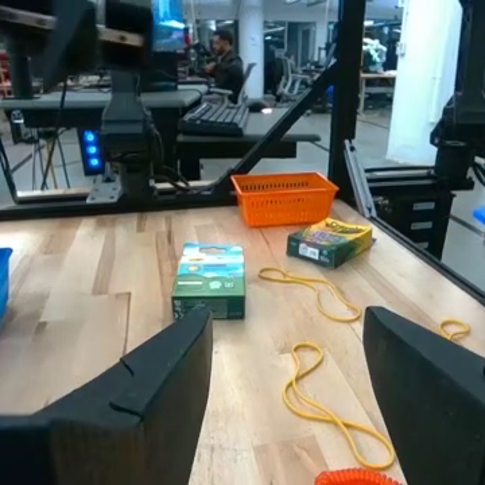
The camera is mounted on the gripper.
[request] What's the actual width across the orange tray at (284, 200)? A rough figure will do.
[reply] Roughly 148 mm
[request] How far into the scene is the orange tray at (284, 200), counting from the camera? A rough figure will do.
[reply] Roughly 667 mm
